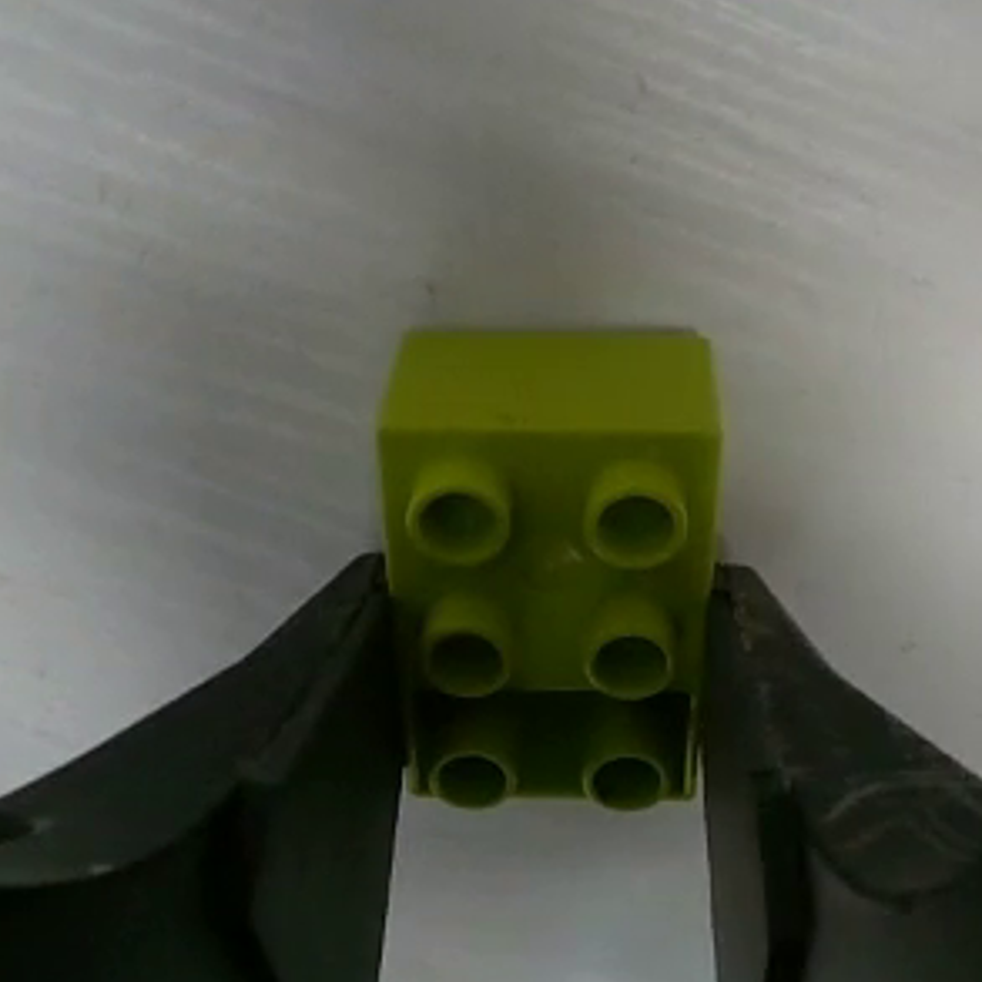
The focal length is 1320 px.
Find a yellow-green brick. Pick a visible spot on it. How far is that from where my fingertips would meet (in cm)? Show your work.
Where the fingertips would meet: at (557, 593), depth ≈ 14.9 cm
Yellow-green brick: at (554, 601), depth ≈ 13.1 cm
Forward = object depth - fingertip depth = 13.1 - 14.9 = -1.8 cm
Right of the fingertips ≈ 0.0 cm
Down from the fingertips ≈ -0.1 cm
Total distance = √(forward² + right² + down²) = √((-1.8)² + 0.0² + (-0.1)²) = 1.8 cm
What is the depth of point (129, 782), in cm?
8.4
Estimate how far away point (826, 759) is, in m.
0.088
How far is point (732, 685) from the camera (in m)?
0.111
